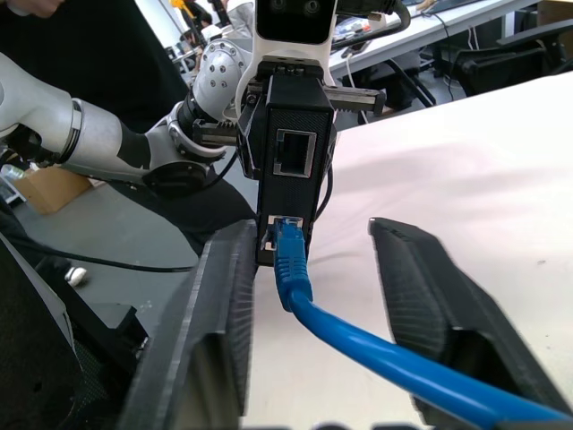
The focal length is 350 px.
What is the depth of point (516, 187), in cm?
31.9
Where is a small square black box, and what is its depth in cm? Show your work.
Pixel: (291, 160)
Endpoints: (263, 160), (327, 165)
Size in the image = √((327 - 263)² + (165 - 160)²) = 64 px
True size ≈ 2.3 cm
Distance = focal length · true size / size in the image = 350 · 2.3 / 64 = 12.6 cm
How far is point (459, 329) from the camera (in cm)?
6.1
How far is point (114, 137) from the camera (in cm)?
33.8
